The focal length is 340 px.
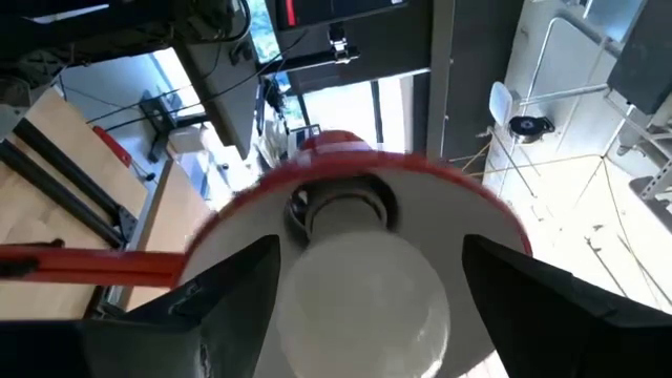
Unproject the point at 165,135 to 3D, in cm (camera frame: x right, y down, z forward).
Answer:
(-124.3, -37.8, 236.8)

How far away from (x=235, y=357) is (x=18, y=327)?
4.5 centimetres

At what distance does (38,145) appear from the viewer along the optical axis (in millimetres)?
574

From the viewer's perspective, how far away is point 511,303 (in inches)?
3.15

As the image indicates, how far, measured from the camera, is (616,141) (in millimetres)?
2271

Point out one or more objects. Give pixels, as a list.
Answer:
- white lightbulb (357, 290)
- socket (339, 191)

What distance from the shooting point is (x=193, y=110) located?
8.601ft

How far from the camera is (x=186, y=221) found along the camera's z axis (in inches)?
40.20

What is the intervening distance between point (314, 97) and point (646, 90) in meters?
2.793

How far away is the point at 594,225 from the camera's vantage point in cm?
273.1

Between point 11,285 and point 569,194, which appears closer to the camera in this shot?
point 11,285

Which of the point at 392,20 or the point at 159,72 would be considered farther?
the point at 392,20

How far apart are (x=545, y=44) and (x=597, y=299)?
11.655 feet

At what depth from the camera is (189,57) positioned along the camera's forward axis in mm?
763

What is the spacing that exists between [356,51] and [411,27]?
2162mm

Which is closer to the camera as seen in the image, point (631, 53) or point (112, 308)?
point (112, 308)

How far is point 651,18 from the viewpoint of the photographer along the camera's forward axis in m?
1.518

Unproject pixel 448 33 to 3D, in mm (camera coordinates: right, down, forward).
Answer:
(998, -1479, 3192)
